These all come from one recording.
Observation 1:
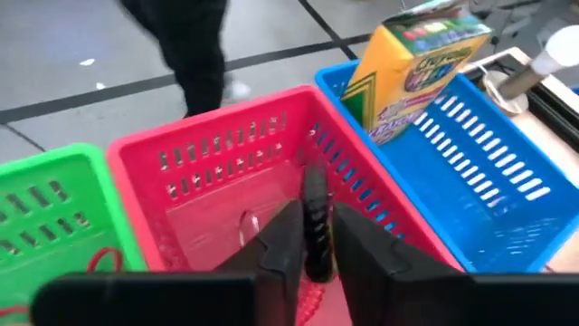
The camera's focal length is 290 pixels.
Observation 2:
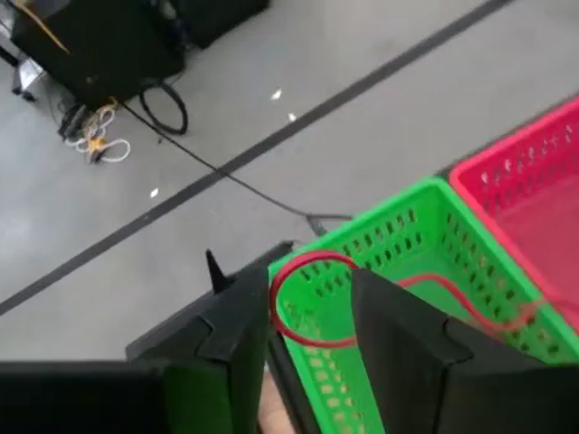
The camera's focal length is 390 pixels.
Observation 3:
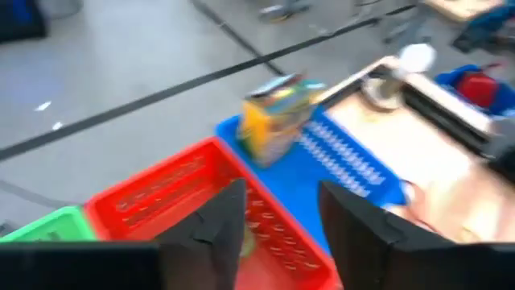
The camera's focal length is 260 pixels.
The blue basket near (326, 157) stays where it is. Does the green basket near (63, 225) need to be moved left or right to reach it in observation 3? Right.
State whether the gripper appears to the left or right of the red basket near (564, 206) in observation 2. Left.
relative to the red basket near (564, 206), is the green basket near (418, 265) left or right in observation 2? Left.
